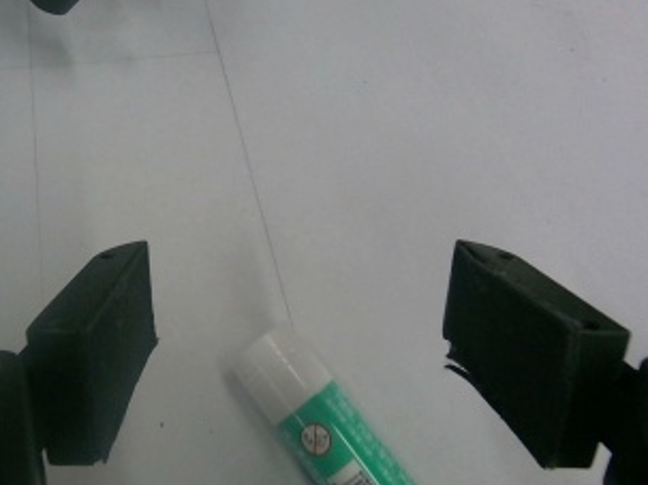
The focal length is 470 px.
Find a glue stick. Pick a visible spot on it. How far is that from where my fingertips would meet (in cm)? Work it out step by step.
Where the fingertips would meet: at (294, 272), depth ≈ 11.2 cm
Glue stick: at (330, 428), depth ≈ 14.3 cm
Forward = object depth - fingertip depth = 14.3 - 11.2 = 3.1 cm
Right of the fingertips ≈ 1.3 cm
Down from the fingertips ≈ 5.0 cm
Straight-line distance = sqrt(forward^2 + right^2 + down^2) = sqrt(3.1^2 + 1.3^2 + 5.0^2) = 6.0 cm
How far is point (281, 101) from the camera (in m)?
0.231
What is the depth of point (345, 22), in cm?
26.2
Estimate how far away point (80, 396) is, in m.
0.068
